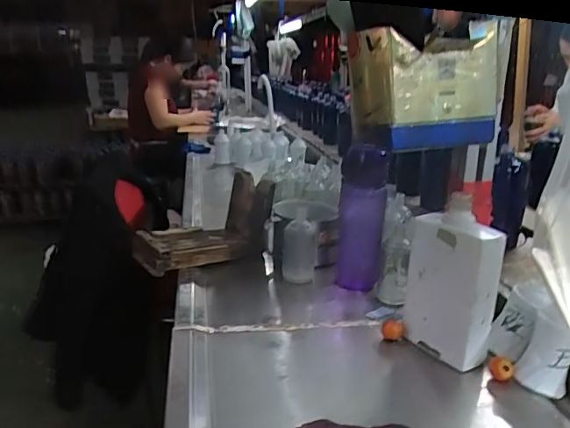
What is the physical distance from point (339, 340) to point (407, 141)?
0.288 metres

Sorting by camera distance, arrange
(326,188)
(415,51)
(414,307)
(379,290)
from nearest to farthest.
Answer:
(415,51)
(414,307)
(379,290)
(326,188)

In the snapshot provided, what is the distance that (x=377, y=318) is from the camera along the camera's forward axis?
2.463 feet

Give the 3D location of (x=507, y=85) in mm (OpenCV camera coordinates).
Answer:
(278, -161, 638)

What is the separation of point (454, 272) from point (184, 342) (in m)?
0.356

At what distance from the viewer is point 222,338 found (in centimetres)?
68.3

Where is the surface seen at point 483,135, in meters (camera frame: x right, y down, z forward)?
(0.245, -0.097, 0.628)

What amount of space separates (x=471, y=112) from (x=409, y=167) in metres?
0.515

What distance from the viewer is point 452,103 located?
59.3 centimetres

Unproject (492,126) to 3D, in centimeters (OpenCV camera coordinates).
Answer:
(25.2, -10.6, 62.0)

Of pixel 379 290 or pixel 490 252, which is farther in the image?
pixel 379 290

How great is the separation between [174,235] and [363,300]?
1.237ft

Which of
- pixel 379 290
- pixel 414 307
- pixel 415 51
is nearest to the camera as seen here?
pixel 415 51

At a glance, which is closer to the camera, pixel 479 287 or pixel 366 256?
pixel 479 287

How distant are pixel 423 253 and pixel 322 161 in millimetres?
679

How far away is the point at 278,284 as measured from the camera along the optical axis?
0.849 m

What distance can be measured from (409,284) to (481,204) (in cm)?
14.1

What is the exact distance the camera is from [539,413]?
59.0cm

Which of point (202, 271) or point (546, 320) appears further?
point (202, 271)

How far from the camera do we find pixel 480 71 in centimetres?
58.6

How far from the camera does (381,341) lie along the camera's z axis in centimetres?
67.8

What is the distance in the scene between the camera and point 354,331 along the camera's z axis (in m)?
0.718

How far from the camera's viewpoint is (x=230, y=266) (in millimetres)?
915
